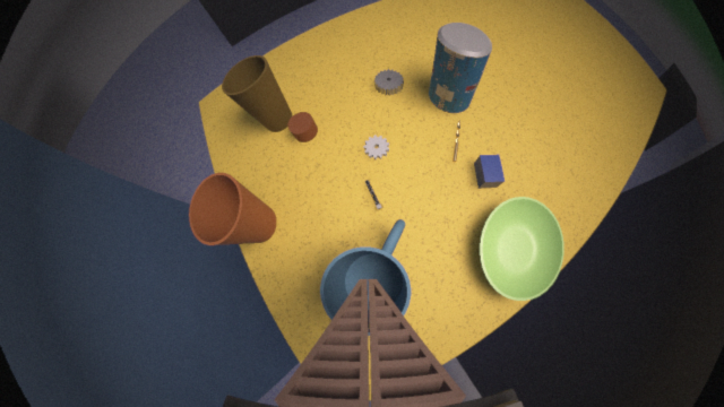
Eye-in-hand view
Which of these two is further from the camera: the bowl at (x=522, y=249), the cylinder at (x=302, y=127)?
The cylinder
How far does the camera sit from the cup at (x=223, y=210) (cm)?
27.6 cm
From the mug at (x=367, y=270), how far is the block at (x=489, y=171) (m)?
0.193 m
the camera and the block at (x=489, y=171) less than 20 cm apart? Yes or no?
No
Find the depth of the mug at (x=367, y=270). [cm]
28.2 cm
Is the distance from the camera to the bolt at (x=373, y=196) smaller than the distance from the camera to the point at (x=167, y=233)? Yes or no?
Yes
